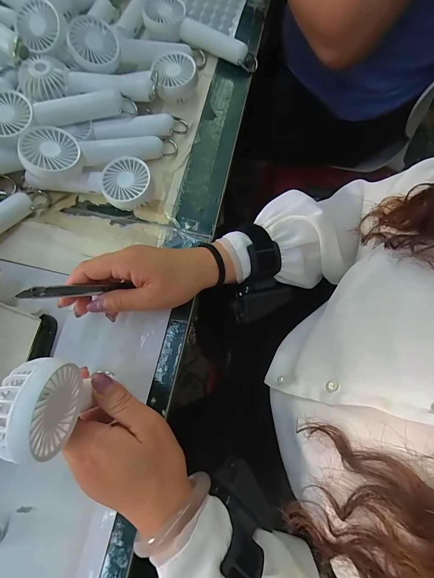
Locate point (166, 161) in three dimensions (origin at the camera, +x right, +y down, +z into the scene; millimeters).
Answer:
(-62, -156, 360)

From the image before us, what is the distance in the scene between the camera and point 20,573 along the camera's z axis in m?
0.261

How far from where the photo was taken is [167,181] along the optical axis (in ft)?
1.174

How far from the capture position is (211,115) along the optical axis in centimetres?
38.3

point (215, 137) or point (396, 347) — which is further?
point (215, 137)

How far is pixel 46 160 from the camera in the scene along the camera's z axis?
11.64 inches

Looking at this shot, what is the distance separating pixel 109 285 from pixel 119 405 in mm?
110

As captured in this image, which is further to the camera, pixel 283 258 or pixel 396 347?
pixel 283 258

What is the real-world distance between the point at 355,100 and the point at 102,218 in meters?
0.462

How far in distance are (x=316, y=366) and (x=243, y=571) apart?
159 mm

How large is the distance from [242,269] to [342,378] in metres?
0.135

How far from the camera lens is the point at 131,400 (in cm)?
22.8

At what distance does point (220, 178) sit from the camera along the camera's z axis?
1.185ft

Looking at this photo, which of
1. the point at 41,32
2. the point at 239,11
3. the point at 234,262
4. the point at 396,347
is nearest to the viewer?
the point at 396,347

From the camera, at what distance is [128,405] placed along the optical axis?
0.225 m

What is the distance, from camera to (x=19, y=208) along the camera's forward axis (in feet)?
1.087

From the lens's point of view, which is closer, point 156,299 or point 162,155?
point 156,299

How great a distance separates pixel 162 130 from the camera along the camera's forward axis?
1.183ft

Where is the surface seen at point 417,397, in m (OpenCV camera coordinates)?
(0.119, 0.064, 0.174)

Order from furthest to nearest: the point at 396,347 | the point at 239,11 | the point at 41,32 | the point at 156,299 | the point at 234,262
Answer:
the point at 239,11 > the point at 41,32 > the point at 234,262 > the point at 156,299 > the point at 396,347

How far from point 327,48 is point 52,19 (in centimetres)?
33.2

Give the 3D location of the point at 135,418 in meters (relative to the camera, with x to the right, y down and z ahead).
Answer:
(-0.061, 0.098, 0.222)

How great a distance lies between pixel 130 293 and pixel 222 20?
42.3 centimetres
